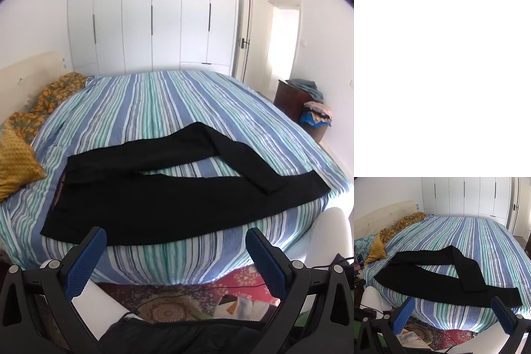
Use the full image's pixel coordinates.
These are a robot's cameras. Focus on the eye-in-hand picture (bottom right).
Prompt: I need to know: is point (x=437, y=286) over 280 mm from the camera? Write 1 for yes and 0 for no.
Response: 1

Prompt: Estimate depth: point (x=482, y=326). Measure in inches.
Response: About 12.1 in.

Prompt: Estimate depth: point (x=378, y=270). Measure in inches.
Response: Around 22.2 in.

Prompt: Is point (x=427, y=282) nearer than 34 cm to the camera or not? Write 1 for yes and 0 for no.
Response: 0

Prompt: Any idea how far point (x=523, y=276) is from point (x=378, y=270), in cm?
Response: Just about 101.1 cm.

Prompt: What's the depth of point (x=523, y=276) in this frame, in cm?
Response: 38.4 cm or so.

